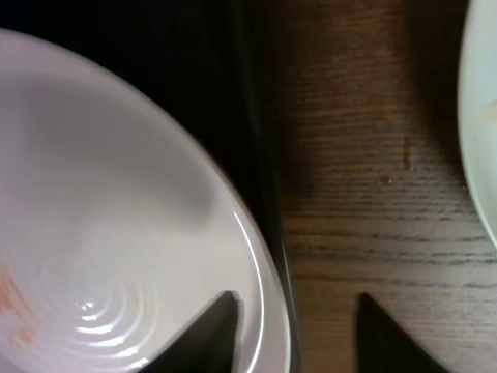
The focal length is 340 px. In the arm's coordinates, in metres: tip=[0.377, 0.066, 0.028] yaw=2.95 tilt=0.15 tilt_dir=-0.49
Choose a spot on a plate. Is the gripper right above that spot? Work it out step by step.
Plate: pixel (114, 238)
Spot straight below the gripper: (308, 238)
Error right in the picture: about -0.083 m
Error up in the picture: about -0.007 m
Picture right, in the arm's axes = (cos(yaw), sin(yaw)) = (cos(2.95), sin(2.95)) = (-0.982, 0.190)
Picture up, in the arm's axes = (-sin(yaw), cos(yaw)) = (-0.190, -0.982)
Move = error right * picture right + error up * picture up = -0.083 * (-0.982, 0.190) + (-0.007) * (-0.190, -0.982) = (0.083, -0.009) m
Target = tip + move = (0.377, 0.066) + (0.083, -0.009) = (0.460, 0.057) m
Distance to move = sqrt(0.083^2 + (-0.009)^2) = 0.083 m
Lined up (within 0.02 m)? 0.083 >= 0.02, so no
